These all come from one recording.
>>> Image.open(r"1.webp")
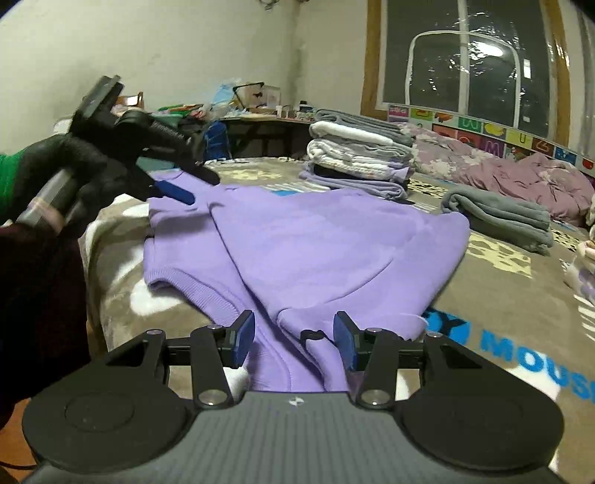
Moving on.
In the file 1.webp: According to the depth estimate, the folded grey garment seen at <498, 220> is 389 mm from the camera.
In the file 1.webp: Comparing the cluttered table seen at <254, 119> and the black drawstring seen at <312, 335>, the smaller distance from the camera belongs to the black drawstring.
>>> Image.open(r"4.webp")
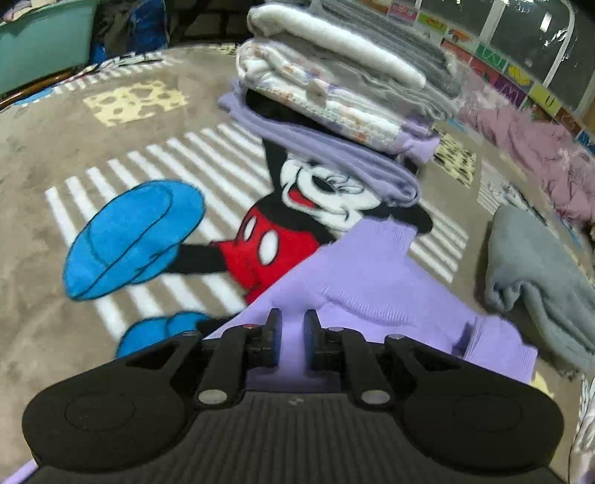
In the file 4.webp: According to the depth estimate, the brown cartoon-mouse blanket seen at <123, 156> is 218 mm from the camera.
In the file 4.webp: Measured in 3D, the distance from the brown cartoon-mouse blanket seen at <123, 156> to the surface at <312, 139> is 202 mm.
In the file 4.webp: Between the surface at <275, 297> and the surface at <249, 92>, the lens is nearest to the surface at <275, 297>.
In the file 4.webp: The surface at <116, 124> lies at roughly 251 mm from the camera.
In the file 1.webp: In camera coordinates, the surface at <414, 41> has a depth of 1401 mm.
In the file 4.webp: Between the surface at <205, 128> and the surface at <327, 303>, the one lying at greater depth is the surface at <205, 128>.
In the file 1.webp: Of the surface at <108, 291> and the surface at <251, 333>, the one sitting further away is the surface at <108, 291>.
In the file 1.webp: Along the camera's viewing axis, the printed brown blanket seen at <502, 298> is 223 mm out.
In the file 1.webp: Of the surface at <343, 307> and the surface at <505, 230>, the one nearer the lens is the surface at <343, 307>.
